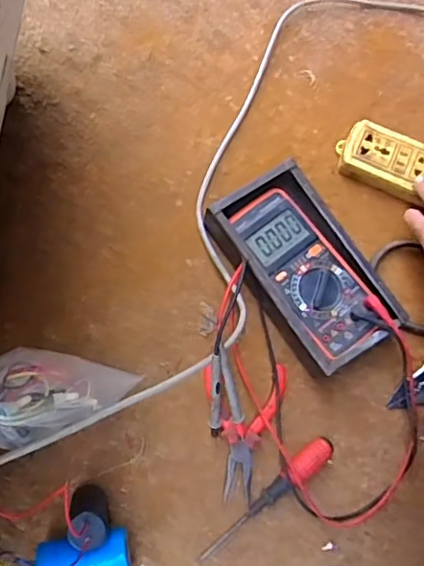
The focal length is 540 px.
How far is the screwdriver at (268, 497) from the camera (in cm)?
52.1
